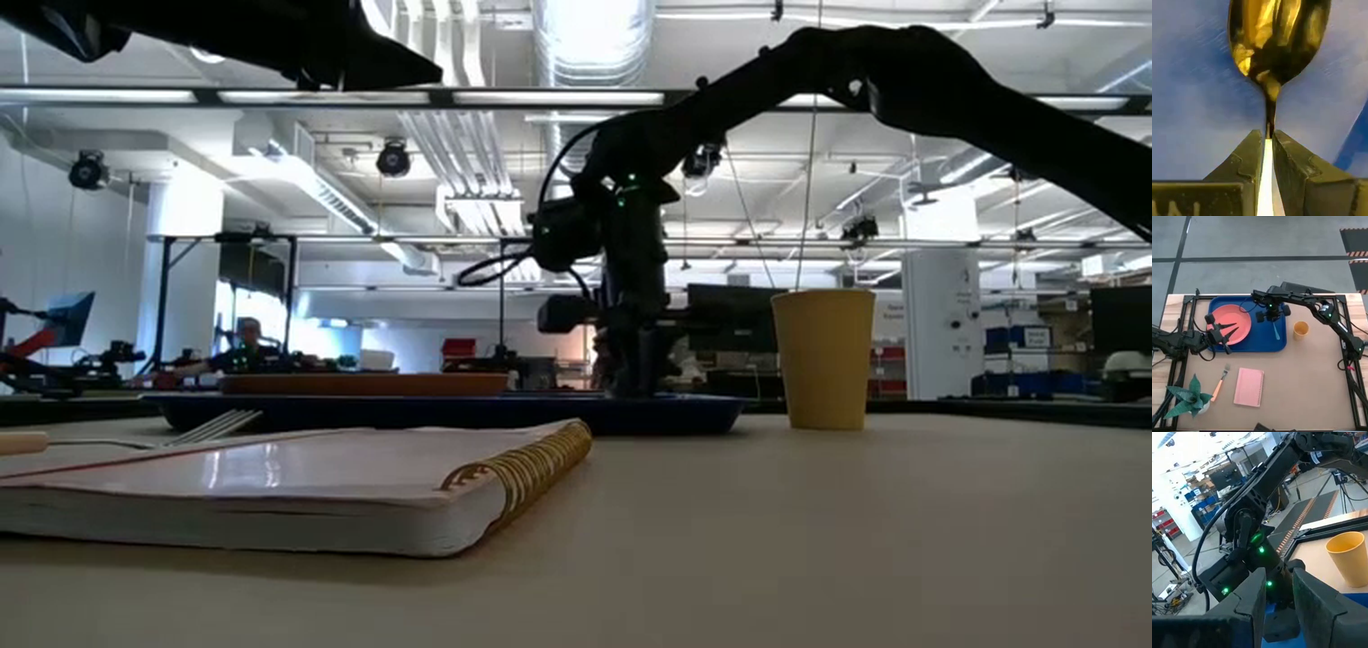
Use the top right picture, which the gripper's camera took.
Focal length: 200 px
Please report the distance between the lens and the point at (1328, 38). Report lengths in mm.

95 millimeters

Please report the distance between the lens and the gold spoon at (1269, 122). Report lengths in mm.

113 millimeters

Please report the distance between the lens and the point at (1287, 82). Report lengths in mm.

98 millimeters

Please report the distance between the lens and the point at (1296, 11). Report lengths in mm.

85 millimeters

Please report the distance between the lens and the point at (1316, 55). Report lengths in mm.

98 millimeters

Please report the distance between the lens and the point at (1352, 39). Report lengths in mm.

96 millimeters

